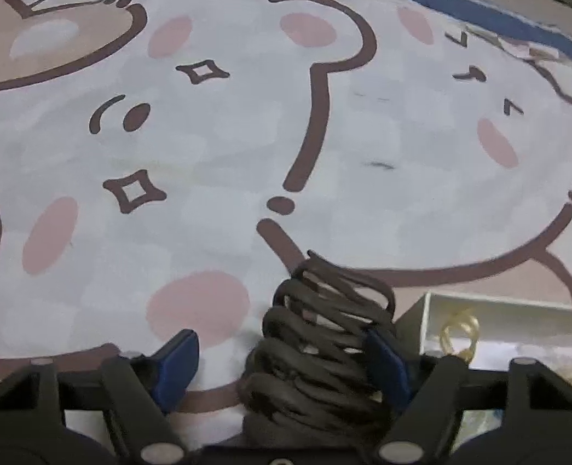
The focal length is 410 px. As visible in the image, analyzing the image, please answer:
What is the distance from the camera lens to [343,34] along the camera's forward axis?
294 mm

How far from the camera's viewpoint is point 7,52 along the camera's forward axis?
0.850ft

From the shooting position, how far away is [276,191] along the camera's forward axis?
22.5 centimetres

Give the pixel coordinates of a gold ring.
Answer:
[460, 330]

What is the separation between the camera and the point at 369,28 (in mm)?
302

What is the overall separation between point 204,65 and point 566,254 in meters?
0.284

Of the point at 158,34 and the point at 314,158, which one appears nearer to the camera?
the point at 314,158

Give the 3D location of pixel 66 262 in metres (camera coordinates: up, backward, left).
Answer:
(-0.016, -0.192, 0.115)

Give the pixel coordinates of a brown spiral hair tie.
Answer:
(321, 344)

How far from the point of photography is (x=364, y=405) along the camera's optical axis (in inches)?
4.61

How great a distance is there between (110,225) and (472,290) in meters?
0.204

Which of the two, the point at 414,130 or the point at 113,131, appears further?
the point at 414,130

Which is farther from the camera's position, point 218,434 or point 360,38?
point 360,38

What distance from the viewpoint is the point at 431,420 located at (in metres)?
0.066

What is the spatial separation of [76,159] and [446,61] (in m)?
0.292

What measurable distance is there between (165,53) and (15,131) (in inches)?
4.70

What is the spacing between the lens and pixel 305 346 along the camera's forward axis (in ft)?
0.413

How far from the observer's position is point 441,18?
12.90 inches

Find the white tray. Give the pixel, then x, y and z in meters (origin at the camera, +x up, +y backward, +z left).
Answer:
[545,311], at (-0.037, -0.164, -0.124)

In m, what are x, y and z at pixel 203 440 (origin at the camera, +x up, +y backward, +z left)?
(-0.092, -0.162, 0.036)
